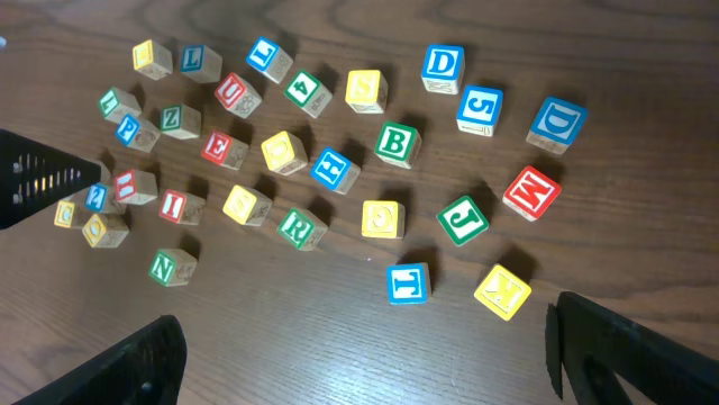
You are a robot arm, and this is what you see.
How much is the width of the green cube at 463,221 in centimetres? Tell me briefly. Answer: 2.9 cm
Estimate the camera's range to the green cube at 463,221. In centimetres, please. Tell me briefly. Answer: Somewhere near 28.2 cm.
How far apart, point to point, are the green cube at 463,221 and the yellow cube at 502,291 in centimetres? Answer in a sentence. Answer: It comes to 5.9 cm.
